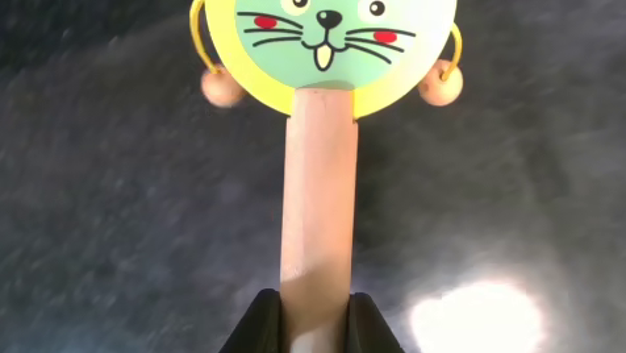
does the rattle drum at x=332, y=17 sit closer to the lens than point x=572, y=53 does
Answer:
yes
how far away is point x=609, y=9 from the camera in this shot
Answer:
0.225 m
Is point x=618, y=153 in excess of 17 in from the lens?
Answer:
no
